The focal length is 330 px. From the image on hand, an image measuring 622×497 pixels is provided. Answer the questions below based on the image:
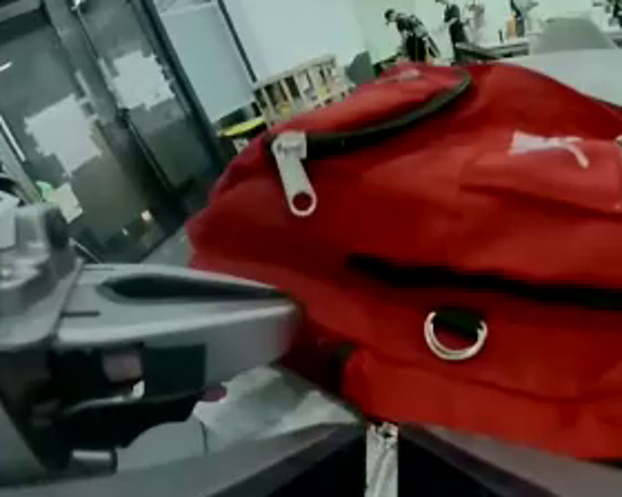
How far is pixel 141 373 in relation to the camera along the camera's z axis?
4.45 inches

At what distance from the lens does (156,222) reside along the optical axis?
3.028 metres

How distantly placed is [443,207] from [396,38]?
6093mm

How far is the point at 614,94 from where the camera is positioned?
37.0 cm

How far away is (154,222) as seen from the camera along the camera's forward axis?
3014 mm

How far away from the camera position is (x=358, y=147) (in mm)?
171

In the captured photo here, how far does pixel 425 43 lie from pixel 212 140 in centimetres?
372.3

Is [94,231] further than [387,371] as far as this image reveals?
Yes

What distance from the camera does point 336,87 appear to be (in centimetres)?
266.7

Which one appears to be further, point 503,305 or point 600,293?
point 503,305

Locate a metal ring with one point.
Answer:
(454, 336)

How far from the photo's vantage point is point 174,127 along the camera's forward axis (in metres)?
3.091

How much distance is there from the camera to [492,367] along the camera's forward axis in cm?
14.4

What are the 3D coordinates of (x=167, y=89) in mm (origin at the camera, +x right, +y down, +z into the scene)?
(-1391, -1492, 3006)

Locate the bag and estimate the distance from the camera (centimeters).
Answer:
(587, 274), 12.1 centimeters

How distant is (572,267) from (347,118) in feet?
0.443

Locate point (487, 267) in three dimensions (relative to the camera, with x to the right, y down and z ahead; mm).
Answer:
(83, 9, 144)

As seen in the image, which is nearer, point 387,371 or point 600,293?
point 600,293

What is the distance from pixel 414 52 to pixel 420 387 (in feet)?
19.046
